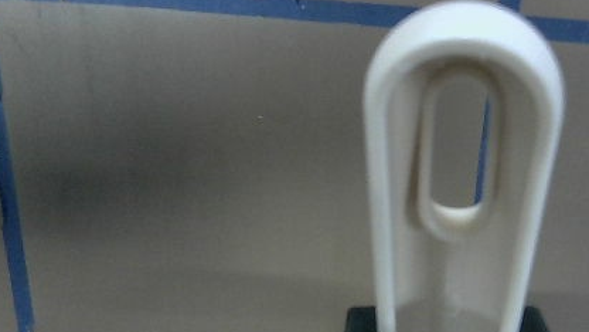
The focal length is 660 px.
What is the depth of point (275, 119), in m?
0.299
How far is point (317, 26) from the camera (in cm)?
28.4
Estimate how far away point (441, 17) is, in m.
0.110
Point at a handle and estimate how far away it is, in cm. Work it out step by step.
Position in the image: (452, 266)
Edge pixels: (373, 232), (538, 225)
Size in the image = √((538 - 373)² + (232 - 225)²) = 165 px
Physical size ≈ 3.3 cm
Distance = focal length · physical size / size in the image = 660 · 3.3 / 165 = 13.2 cm
